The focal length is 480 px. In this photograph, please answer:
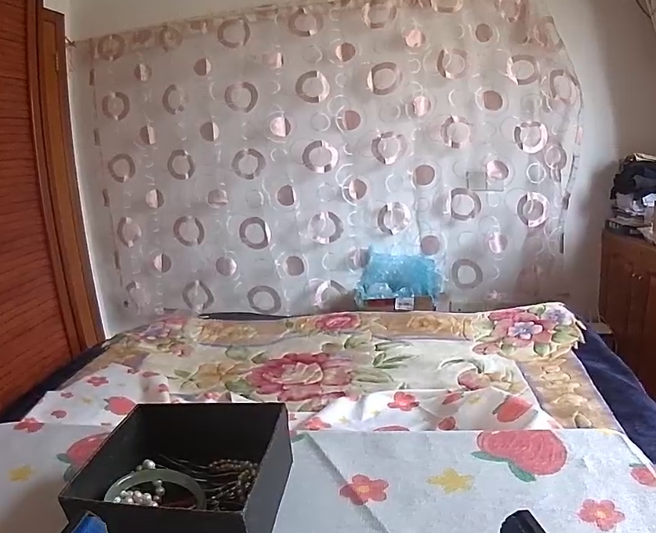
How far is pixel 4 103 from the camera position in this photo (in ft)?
3.511

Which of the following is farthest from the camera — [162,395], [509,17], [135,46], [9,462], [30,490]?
[135,46]

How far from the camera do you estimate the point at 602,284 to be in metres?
2.031

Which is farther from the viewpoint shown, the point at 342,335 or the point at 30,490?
the point at 342,335

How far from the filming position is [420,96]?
2.019 meters

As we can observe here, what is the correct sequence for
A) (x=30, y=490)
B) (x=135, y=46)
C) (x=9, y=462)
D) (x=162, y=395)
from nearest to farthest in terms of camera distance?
(x=30, y=490), (x=9, y=462), (x=162, y=395), (x=135, y=46)

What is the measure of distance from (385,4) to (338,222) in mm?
1051

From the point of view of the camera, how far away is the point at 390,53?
78.42 inches

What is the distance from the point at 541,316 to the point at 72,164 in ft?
7.117

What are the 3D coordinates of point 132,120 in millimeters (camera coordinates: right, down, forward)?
(-916, -751, 2142)

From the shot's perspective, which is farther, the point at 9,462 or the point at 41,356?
the point at 41,356

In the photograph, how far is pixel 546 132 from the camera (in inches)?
76.93

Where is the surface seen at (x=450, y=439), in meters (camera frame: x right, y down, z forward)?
(0.105, 0.141, 0.378)

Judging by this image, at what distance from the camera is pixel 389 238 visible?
7.143 feet

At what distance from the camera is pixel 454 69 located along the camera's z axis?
197.2 cm

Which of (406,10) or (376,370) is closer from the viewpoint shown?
(376,370)

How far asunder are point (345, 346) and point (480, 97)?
52.49 inches

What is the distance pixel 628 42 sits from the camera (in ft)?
5.953

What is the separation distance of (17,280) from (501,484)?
126.7 cm

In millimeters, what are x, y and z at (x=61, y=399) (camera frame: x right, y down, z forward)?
(-611, 277, 954)

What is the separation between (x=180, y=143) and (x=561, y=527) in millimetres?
2200

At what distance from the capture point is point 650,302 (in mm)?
1591

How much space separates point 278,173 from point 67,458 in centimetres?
186.0
